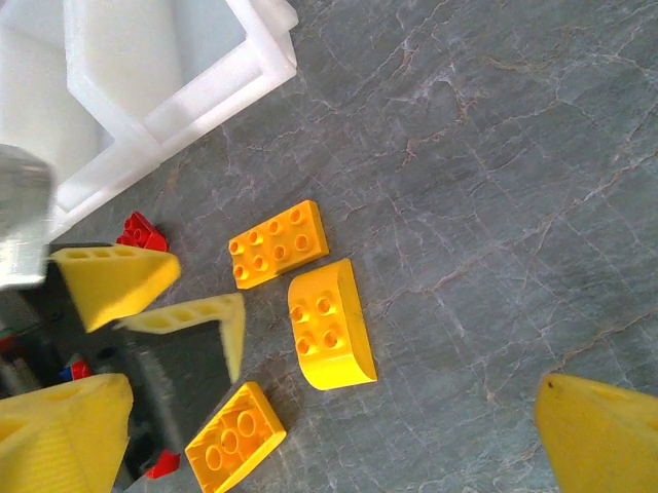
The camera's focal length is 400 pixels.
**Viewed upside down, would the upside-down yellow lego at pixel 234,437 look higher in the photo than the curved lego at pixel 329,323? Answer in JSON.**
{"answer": "yes"}

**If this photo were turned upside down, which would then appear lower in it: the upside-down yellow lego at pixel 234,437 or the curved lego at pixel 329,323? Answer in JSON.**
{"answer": "the curved lego"}

